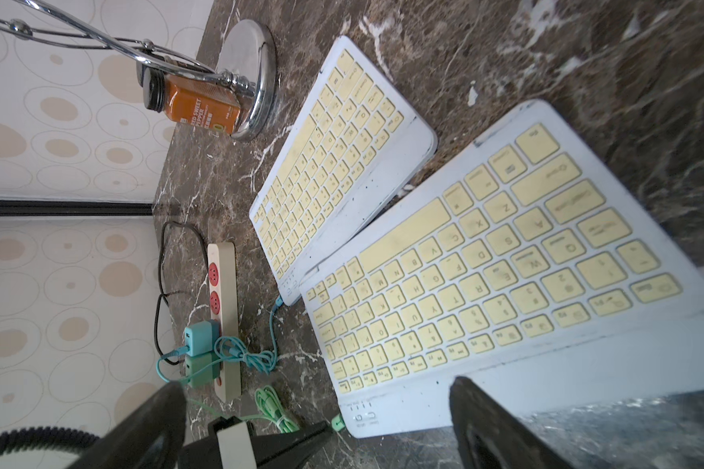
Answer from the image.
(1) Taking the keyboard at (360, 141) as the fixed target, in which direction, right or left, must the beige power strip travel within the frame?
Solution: right
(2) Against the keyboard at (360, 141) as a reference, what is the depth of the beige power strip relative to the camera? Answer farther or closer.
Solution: farther
